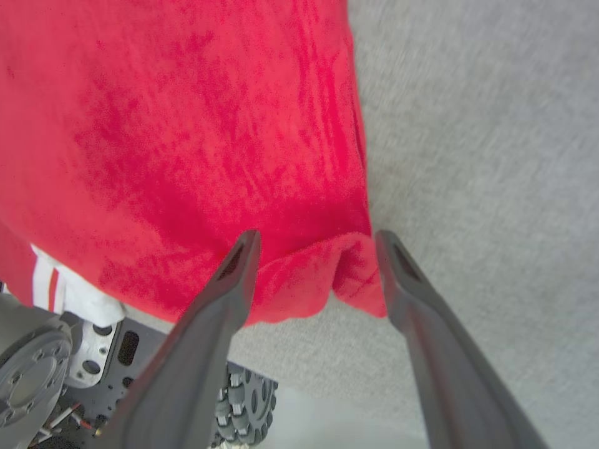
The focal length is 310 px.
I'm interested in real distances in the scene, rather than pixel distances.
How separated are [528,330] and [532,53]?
128mm

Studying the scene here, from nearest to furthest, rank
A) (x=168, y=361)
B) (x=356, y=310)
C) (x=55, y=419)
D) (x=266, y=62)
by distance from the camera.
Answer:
(x=168, y=361) → (x=266, y=62) → (x=356, y=310) → (x=55, y=419)

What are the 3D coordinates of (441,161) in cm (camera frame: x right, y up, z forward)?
(6.1, 2.8, 12.9)

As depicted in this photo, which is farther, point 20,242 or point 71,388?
point 71,388

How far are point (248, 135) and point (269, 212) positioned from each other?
0.04 meters

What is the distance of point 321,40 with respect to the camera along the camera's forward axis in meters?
0.12

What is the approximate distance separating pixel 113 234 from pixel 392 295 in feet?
0.45

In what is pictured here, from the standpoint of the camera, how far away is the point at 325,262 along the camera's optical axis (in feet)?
0.44

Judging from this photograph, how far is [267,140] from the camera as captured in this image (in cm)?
13.1

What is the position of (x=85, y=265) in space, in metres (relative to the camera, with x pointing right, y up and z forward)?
(-0.111, -0.021, 0.162)

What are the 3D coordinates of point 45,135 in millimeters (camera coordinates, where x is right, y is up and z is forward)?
(-120, 42, 147)

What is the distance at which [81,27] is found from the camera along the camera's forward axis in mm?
129

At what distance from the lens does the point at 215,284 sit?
0.08 meters

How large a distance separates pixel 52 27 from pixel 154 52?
48 millimetres

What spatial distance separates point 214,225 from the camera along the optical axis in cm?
14.6

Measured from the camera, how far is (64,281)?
17.3 cm

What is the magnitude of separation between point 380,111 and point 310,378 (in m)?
0.14

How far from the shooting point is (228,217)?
14.4cm

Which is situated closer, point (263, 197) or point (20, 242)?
point (263, 197)

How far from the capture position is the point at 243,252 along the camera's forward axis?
0.10m

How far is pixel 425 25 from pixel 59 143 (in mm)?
171

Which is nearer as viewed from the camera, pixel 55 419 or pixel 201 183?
pixel 201 183

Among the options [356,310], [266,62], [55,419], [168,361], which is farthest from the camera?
[55,419]
